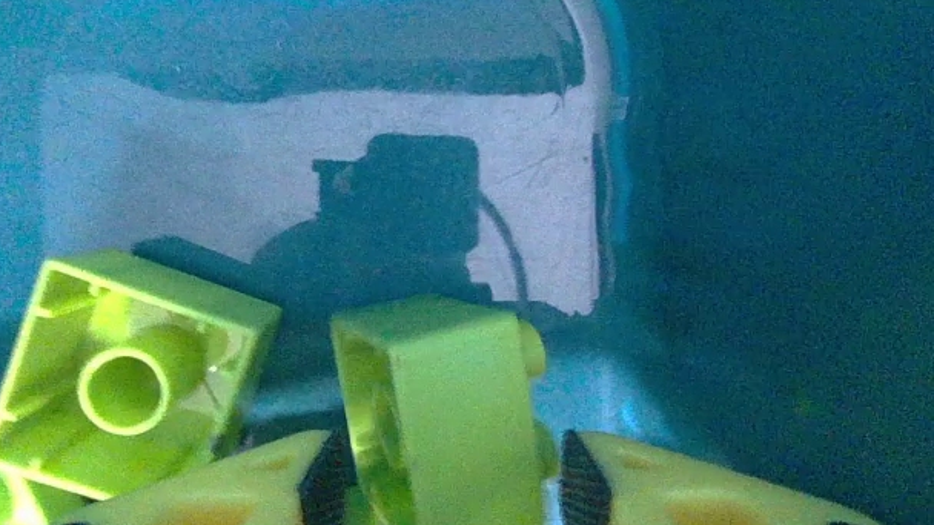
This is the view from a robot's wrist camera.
To look directly at the lego seen at column 137, row 363, should a person sharing the camera's viewpoint turn right or left? Left
Would a small leftward shift of the gripper, as seen by the wrist camera, take it away from or toward the lego seen at column 137, row 363? Toward
